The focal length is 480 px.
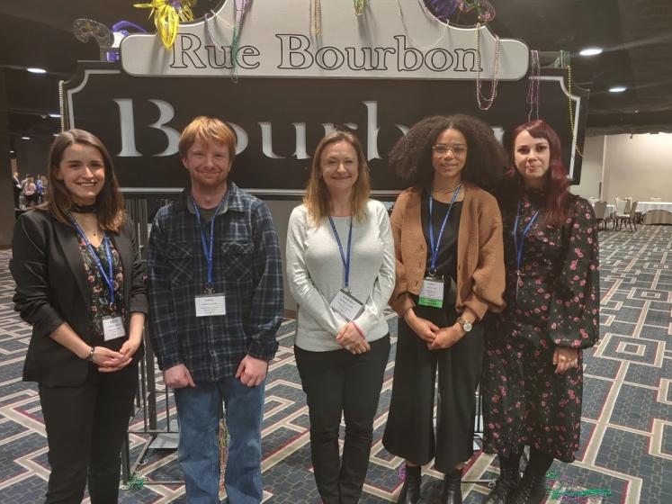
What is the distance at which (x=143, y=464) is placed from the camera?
2419 mm

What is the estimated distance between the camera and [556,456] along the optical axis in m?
1.91

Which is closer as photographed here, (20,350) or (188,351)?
(188,351)

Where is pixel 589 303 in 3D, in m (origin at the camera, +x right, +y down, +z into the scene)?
(0.97, 0.20, 1.82)

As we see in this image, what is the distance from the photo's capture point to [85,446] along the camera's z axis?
1.53m

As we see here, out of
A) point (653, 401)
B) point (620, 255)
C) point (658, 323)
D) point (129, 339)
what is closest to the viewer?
point (129, 339)

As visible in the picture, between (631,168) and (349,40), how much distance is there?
1915 centimetres

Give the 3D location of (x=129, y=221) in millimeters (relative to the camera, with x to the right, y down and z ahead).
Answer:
(-737, -108, 1703)

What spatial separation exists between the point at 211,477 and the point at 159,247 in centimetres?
87

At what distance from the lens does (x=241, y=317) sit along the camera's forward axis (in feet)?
5.47

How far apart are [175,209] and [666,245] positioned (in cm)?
1237

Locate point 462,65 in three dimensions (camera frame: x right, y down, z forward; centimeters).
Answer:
(57, -84, 214)

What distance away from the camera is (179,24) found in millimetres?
2071

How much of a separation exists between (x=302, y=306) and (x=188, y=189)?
0.58 m

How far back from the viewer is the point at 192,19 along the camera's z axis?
2.16 meters

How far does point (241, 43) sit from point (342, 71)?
46cm

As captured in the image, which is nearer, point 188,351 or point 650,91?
point 188,351

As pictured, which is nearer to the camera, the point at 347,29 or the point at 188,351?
the point at 188,351

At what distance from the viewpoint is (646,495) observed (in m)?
2.19

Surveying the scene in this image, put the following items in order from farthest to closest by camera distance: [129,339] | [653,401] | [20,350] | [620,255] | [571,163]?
[620,255] → [20,350] → [653,401] → [571,163] → [129,339]

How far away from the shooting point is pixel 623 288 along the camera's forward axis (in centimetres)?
653

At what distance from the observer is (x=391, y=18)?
2.10m

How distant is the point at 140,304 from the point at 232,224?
0.41 meters
